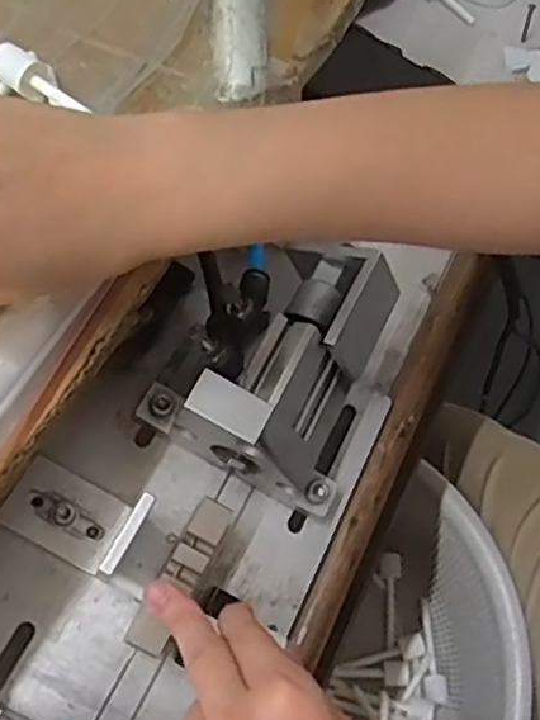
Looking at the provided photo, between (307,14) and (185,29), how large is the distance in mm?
65

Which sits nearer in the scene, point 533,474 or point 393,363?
point 393,363

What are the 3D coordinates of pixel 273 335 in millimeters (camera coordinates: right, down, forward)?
(2, -12, 362)

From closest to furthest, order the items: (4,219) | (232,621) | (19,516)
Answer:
(4,219) → (232,621) → (19,516)

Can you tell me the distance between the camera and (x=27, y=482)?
36.8 cm

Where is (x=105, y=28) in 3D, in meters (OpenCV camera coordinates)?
(-0.087, -0.177, 0.396)

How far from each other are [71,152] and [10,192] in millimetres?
24

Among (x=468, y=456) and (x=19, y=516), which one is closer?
(x=19, y=516)

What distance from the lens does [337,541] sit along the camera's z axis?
1.327 ft

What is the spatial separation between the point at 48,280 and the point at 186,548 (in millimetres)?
149

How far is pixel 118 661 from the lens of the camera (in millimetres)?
358

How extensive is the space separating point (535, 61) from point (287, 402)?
386 mm

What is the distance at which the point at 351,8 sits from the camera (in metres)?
0.399

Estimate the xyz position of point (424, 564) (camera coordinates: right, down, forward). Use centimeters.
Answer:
(13.7, 18.0, 66.8)

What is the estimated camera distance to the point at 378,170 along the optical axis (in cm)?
26.2

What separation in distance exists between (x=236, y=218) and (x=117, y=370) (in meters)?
0.159

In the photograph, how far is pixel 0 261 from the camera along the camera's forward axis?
0.786ft

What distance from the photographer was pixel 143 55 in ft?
1.266

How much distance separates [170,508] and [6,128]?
8.21 inches

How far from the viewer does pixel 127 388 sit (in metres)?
0.397

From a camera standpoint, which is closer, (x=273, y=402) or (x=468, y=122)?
(x=468, y=122)

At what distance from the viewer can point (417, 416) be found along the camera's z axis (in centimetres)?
43.6

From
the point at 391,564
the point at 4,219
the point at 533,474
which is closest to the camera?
the point at 4,219
